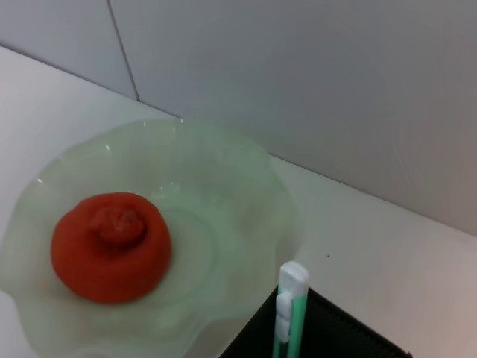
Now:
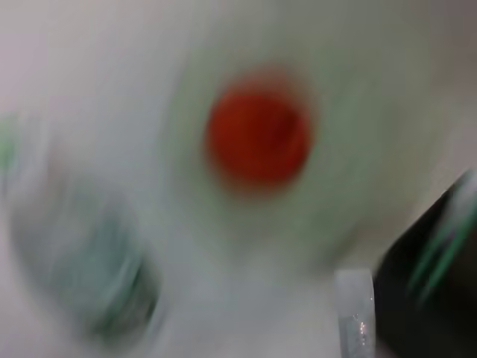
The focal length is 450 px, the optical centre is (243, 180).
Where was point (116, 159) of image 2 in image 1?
out of view
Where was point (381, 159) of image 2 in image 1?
[242, 263]
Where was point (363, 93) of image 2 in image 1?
[221, 195]
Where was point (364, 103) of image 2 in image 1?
[223, 204]
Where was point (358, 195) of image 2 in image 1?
[219, 306]
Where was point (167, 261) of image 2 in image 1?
out of view
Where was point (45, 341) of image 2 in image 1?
out of view
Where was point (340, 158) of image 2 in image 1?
[200, 266]
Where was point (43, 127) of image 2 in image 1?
out of view
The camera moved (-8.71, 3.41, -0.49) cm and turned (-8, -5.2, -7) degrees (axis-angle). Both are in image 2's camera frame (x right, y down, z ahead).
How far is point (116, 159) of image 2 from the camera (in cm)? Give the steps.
Match in image 1: out of view, so can't triangulate
Depth ≈ 39.6 cm
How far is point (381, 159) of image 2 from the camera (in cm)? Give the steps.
Match in image 1: (242, 263)
Lens distortion: small
With the camera's turn undone = (242, 263) rotated by (8, 5.2, 7) degrees = (276, 201)
Shift in x = 276 − 381 = -105 px
Pixels from centre = 276 − 243 = 33 px
Depth = (focal length × move right − pixels from centre × move ahead) ÷ shift = (450 × (-8.71) − 33 × (-0.49)) ÷ (-105) = (-3919.5 − (-16.17)) ÷ (-105) = -3903.33 ÷ (-105) = 37.2 cm
